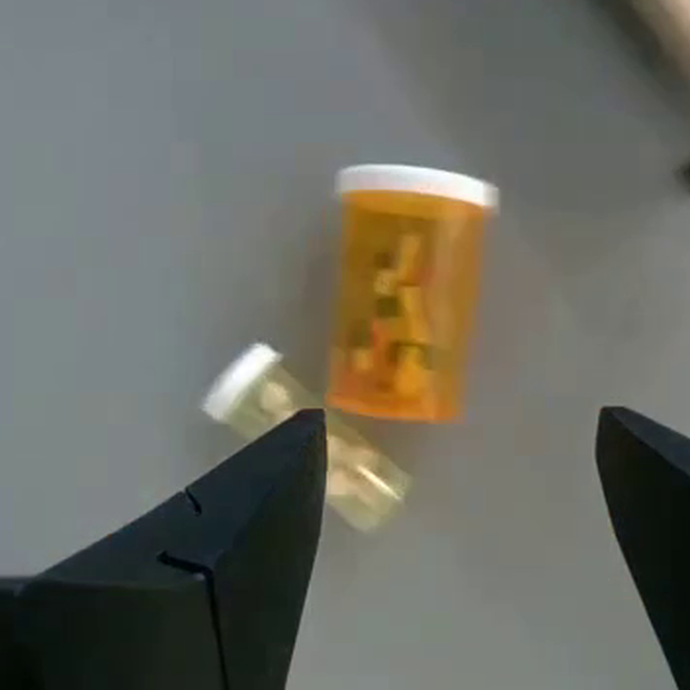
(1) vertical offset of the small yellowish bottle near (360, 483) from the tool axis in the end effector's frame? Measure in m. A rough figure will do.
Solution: 0.06 m down
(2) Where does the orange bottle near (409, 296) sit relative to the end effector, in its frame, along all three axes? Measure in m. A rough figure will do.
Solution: 0.01 m to the left, then 0.00 m up, then 0.08 m forward
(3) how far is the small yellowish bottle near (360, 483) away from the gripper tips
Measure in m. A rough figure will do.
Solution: 0.10 m
